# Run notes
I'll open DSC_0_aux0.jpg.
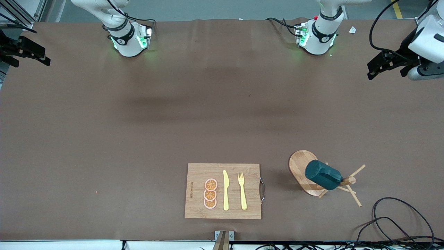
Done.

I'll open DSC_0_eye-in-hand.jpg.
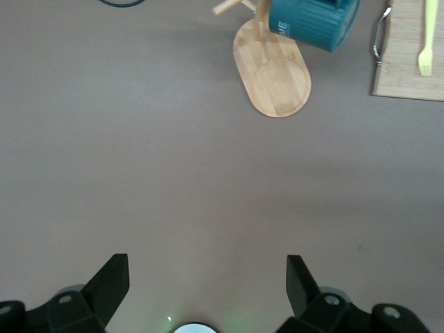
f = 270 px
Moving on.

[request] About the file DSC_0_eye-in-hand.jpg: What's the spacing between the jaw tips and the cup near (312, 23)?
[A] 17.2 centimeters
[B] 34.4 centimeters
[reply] B
